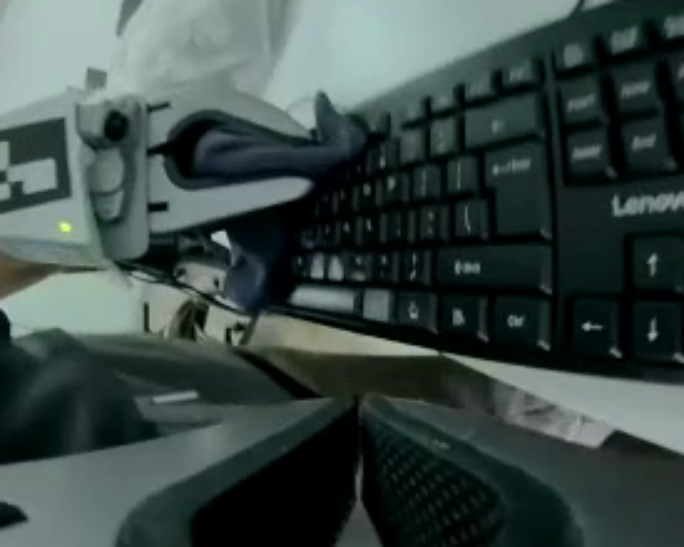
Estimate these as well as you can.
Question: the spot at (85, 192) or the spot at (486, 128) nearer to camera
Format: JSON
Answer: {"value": "spot at (486, 128)"}

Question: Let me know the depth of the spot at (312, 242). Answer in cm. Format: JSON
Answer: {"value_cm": 24.5}

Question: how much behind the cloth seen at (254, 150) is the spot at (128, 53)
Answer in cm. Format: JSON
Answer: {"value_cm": 19.6}

